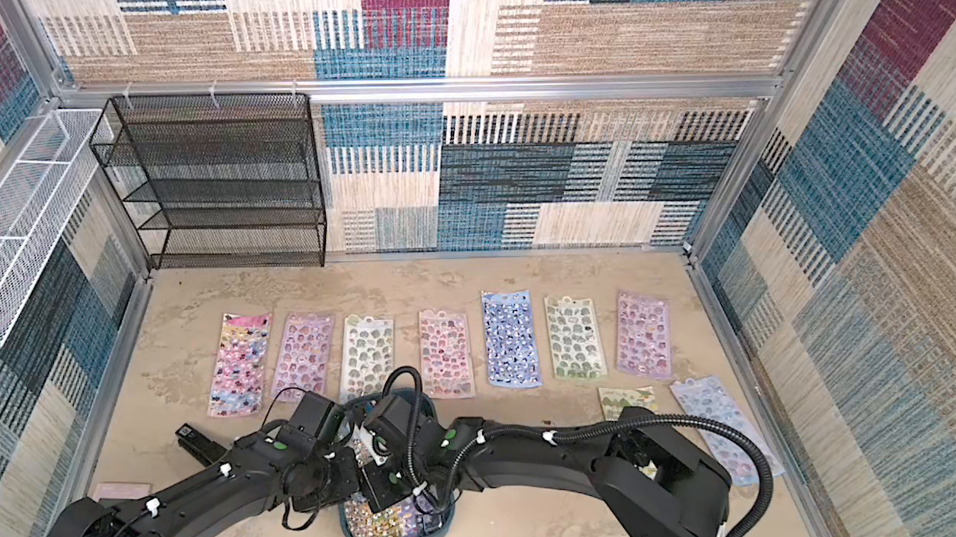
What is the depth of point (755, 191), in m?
1.070
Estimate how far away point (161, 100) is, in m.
0.941
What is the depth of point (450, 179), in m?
1.135
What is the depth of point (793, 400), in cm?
98.3
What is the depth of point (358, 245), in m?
1.252
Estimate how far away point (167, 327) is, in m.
1.125
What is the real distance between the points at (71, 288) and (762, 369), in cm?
124.8
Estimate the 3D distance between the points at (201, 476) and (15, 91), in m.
0.698
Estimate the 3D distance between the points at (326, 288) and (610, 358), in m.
0.565
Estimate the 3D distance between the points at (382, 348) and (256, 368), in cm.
23.2
